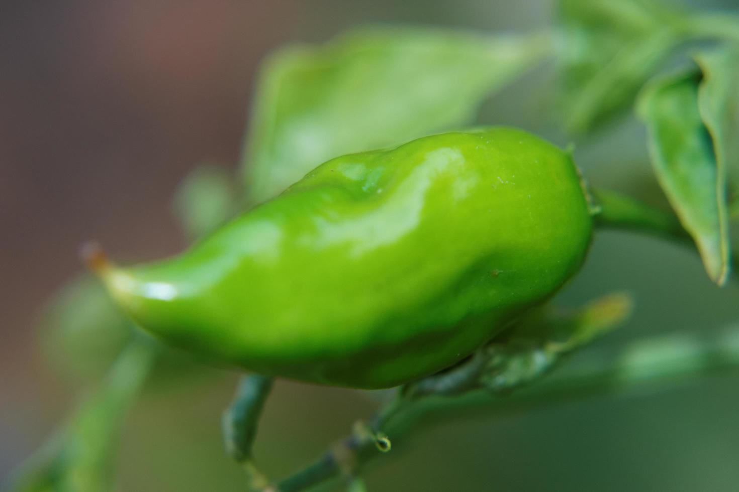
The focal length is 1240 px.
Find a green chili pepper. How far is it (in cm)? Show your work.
Location: (374, 260)
Edge pixels: (137, 323), (584, 205)
Apparent size = √((584 - 137)² + (323 - 205)²) = 462 px
Physical size ≈ 3.8 cm
Distance from the camera = focal length × physical size / apparent size = 1240 × 3.8 / 462 = 10.2 cm
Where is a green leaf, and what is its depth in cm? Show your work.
Location: (371, 94)
Edge pixels: (247, 138), (546, 39)
Apparent size = √((546 - 247)² + (138 - 39)²) = 315 px
Physical size ≈ 4.2 cm
Distance from the camera = focal length × physical size / apparent size = 1240 × 4.2 / 315 = 16.5 cm
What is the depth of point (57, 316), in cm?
20.5
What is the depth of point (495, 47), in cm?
16.3
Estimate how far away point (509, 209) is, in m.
0.106
